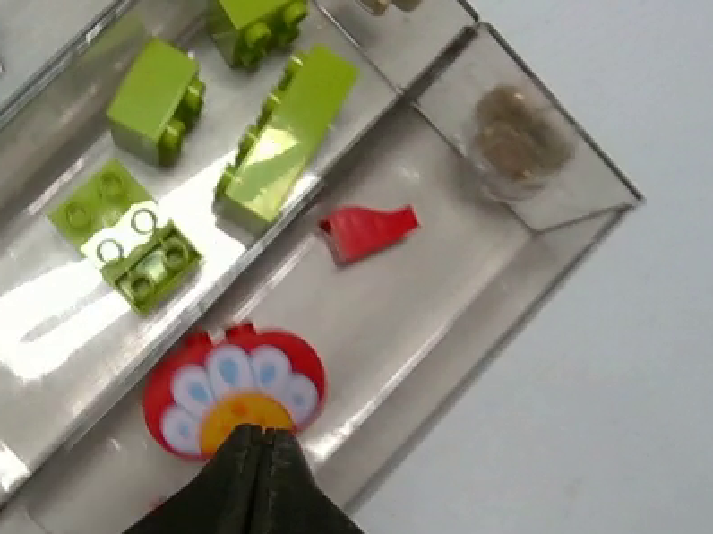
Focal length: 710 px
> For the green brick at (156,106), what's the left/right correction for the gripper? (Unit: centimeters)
4.0 cm left
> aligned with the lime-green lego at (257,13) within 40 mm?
yes
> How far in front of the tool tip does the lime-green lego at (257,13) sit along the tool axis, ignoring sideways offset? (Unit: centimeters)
16.3 cm
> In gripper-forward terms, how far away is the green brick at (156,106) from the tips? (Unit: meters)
0.134 m
